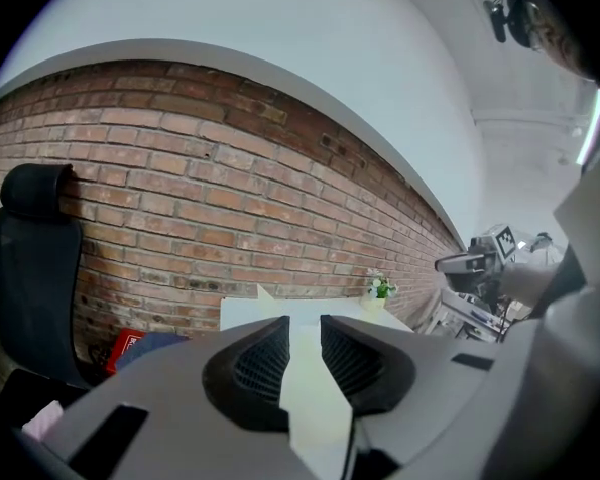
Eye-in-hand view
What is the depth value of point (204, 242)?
It's roughly 42.1 cm from the lens.
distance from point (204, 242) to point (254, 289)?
Around 24.5 cm, point to point.
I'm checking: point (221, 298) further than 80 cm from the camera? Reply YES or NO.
NO.
